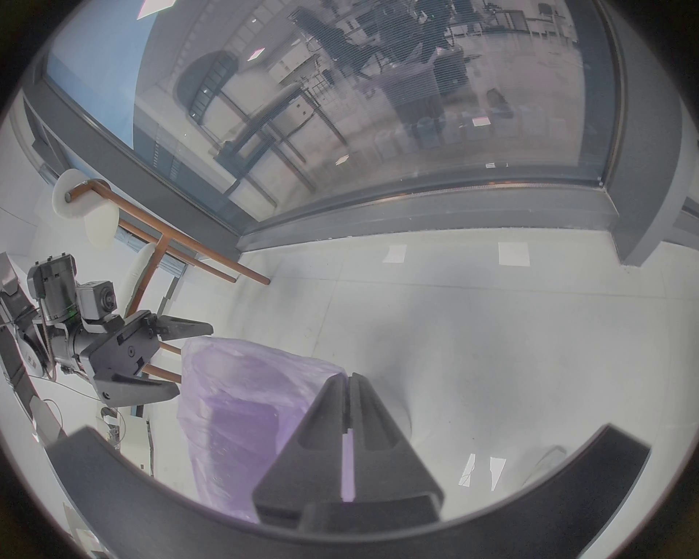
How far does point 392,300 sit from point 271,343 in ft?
1.293

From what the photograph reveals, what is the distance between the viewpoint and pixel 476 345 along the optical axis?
10.50 inches

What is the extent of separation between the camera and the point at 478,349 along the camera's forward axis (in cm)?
26.2

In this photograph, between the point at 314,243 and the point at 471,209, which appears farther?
the point at 314,243

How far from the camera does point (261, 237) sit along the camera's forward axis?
0.801 meters

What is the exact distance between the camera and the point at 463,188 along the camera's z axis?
34.9cm

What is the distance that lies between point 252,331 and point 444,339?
613 millimetres

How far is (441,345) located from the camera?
0.299 m

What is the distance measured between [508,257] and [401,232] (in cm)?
24.9

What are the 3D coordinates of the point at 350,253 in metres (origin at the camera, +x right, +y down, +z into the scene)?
(0.002, -0.076, 0.511)

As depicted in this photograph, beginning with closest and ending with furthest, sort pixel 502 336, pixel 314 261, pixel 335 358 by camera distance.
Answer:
pixel 502 336 → pixel 335 358 → pixel 314 261

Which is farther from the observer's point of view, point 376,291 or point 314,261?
point 314,261

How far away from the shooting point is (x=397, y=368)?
1.053 ft

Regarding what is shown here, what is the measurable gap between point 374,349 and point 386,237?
27.4 centimetres

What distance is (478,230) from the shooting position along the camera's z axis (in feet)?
1.136

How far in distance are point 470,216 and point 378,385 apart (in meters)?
0.383

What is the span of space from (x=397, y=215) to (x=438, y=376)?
348 millimetres

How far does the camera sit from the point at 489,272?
0.302 m

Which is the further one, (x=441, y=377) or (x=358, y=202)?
(x=358, y=202)

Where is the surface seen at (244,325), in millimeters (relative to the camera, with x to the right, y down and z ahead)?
(-408, 171, 663)

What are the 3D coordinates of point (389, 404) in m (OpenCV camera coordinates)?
(0.072, 0.221, 0.298)

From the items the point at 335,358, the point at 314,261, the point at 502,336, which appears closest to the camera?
the point at 502,336

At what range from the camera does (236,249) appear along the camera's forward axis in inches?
37.18
